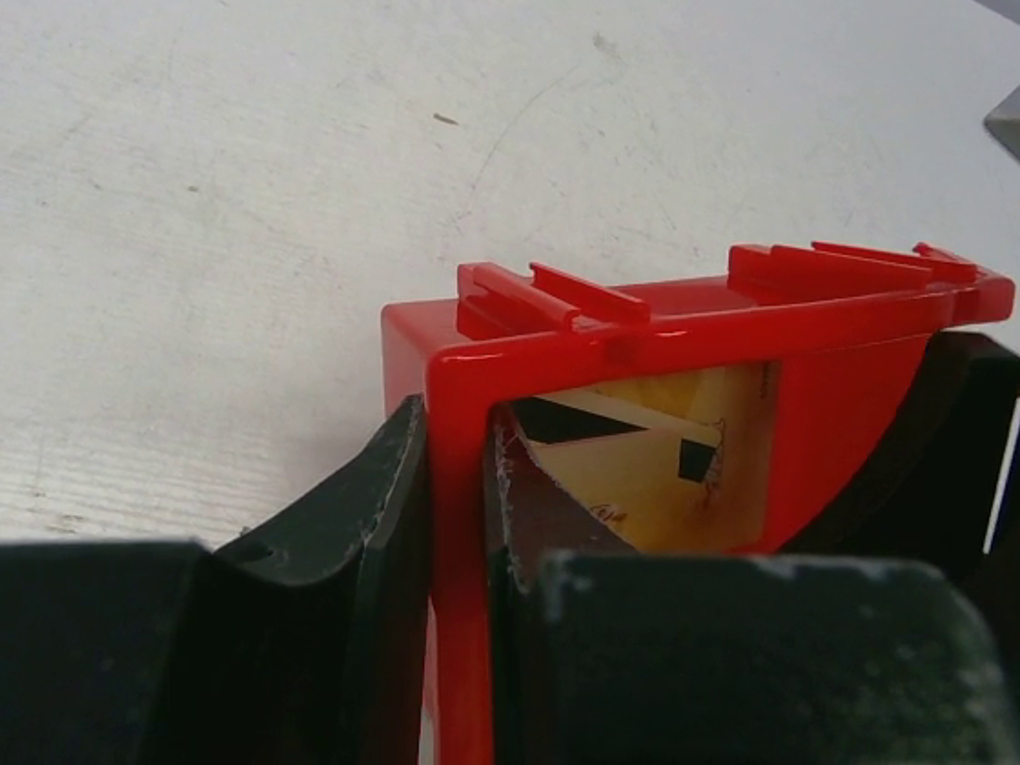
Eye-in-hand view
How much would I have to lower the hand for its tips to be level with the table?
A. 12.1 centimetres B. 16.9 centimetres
A
